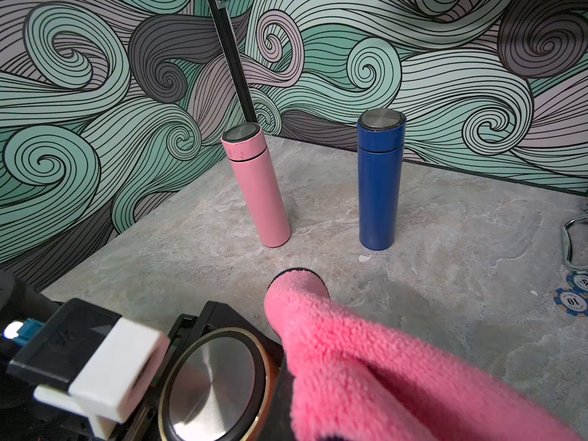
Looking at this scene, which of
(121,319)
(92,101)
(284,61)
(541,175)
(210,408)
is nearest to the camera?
(121,319)

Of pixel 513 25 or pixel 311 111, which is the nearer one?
pixel 513 25

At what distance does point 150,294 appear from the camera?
0.492 meters

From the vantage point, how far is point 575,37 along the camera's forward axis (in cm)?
37.5

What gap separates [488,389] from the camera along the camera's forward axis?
0.206 ft

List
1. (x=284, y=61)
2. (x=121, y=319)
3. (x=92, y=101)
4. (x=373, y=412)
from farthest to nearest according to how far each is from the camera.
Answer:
1. (x=284, y=61)
2. (x=92, y=101)
3. (x=121, y=319)
4. (x=373, y=412)

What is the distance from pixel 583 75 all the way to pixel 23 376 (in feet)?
2.355

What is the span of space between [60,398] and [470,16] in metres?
0.676

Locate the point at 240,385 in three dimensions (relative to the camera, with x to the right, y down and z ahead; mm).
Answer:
(-30, 87, 143)

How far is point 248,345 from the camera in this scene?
0.513 feet

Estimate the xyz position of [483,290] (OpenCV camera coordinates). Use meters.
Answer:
(0.292, 0.100, 0.370)

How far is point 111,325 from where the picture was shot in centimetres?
11.4

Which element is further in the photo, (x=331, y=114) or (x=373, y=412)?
(x=331, y=114)

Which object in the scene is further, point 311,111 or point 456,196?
point 311,111

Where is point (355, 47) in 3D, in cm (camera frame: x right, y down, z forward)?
(14.9, -38.8, 58.7)

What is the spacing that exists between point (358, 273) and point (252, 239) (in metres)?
0.237

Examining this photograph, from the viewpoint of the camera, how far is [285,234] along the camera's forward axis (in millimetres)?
506

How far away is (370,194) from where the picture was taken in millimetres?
378

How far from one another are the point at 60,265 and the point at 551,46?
1089 millimetres

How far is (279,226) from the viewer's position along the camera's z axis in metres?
0.484

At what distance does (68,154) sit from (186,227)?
11.42 inches

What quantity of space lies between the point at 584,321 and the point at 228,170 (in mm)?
796

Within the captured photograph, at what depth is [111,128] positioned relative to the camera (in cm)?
62.2
